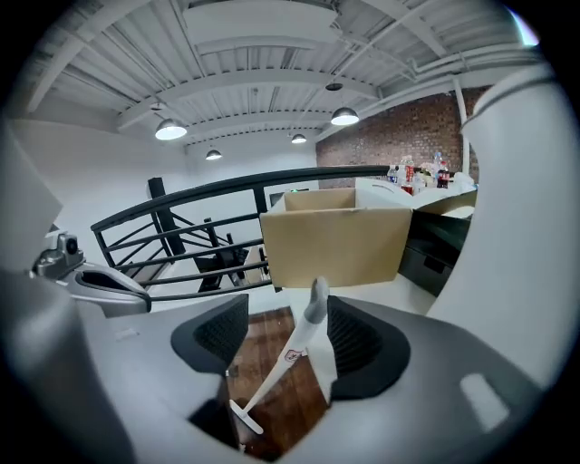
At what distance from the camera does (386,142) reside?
2.42 metres

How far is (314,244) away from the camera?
18.8 cm

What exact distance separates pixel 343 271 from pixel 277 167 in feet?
19.68

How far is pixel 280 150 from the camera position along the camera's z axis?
533.0cm

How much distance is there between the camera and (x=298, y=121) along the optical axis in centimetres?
369.1

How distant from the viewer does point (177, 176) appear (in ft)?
12.56

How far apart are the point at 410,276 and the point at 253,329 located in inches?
40.83

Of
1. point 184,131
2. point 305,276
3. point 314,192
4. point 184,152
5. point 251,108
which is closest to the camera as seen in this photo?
point 305,276

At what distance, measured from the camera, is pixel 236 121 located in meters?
3.20

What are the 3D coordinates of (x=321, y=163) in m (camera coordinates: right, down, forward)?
(1.498, -2.827, 5.557)

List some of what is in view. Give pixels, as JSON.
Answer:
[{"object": "grey grip", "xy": [317, 303]}]

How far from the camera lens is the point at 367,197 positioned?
1.019 feet

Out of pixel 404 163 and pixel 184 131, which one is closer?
pixel 404 163

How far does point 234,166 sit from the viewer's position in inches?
200.86

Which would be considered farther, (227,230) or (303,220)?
(227,230)

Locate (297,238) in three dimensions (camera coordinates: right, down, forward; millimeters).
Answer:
(15, 15, 189)

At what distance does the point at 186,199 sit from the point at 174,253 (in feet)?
5.28

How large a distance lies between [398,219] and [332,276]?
13.1 cm
